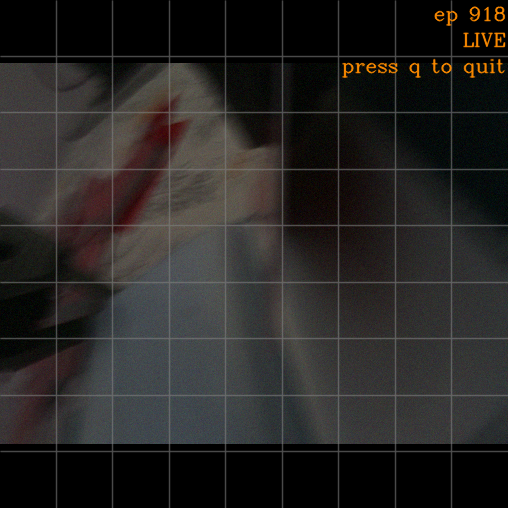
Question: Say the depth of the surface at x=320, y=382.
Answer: 80 millimetres

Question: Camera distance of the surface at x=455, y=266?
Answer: 67 millimetres

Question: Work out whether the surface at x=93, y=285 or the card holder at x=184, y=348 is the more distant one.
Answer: The surface at x=93, y=285

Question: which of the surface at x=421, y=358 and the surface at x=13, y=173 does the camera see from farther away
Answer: The surface at x=13, y=173

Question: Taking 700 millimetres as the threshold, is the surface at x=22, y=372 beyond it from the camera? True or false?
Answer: False

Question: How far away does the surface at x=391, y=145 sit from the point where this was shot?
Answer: 92 millimetres

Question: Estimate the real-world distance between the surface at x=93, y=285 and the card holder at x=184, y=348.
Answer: 90 millimetres

